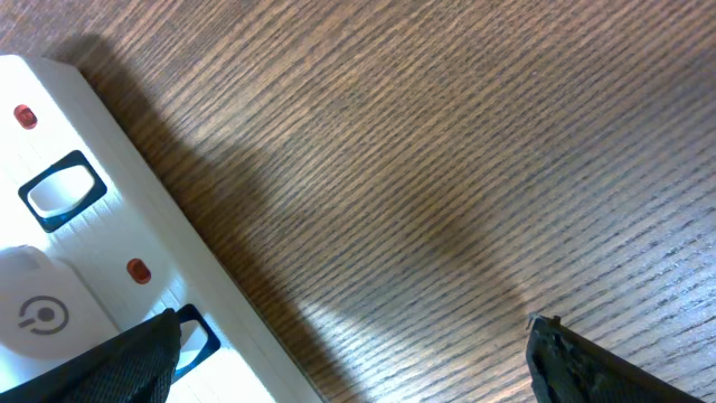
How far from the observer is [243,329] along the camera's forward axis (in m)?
0.107

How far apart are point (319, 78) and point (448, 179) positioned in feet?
0.152

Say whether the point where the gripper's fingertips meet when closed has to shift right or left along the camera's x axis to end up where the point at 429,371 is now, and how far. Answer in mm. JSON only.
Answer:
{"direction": "right", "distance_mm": 23}

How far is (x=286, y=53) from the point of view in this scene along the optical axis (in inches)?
4.11

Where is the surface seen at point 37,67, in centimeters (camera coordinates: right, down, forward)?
(-9.2, -3.8, 10.4)

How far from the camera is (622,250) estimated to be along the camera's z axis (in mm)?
94

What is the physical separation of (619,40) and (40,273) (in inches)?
5.87

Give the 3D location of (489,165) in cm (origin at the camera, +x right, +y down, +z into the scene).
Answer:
(3.6, -1.0, 9.7)

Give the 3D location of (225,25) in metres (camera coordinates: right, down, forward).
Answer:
(-0.038, -0.052, 0.107)

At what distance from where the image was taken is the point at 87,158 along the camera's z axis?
0.101 metres

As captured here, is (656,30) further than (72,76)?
No

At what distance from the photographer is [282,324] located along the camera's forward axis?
0.385 feet

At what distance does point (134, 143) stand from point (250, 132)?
42 mm

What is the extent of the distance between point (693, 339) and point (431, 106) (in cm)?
9.1

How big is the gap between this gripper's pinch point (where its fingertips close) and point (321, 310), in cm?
2.2

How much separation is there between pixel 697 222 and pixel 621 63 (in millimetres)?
44

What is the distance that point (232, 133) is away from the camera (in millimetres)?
112

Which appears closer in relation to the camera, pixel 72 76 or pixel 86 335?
pixel 86 335

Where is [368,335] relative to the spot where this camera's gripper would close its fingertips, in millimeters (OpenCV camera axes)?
(5, 7, 17)

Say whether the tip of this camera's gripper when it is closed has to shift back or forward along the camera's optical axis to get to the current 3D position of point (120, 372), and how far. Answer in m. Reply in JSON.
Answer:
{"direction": "back", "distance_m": 0.024}

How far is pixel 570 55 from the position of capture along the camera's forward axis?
3.53 inches

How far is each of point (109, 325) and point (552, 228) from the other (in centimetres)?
11.9

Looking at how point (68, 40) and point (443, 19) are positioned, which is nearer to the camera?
point (443, 19)

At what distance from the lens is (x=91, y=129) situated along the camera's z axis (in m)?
0.106

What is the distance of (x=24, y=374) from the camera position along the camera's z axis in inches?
2.86
